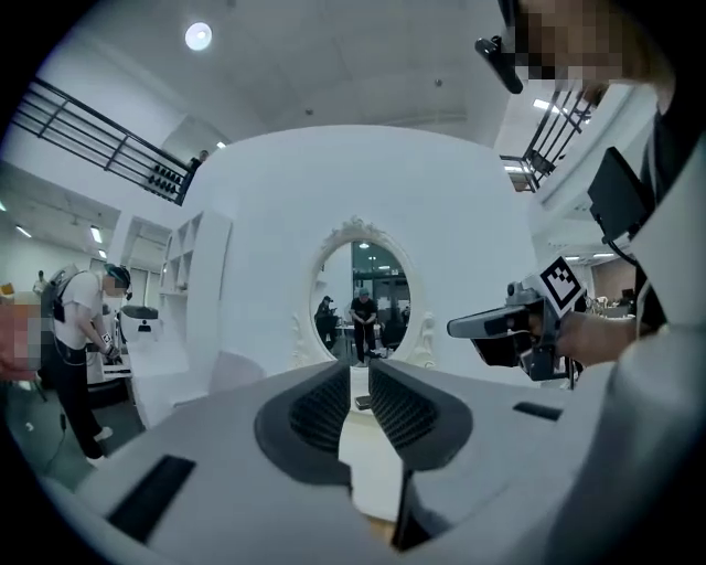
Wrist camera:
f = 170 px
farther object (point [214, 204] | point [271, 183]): point [214, 204]
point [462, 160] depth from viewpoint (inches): 27
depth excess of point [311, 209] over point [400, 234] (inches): 7
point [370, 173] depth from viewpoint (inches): 32
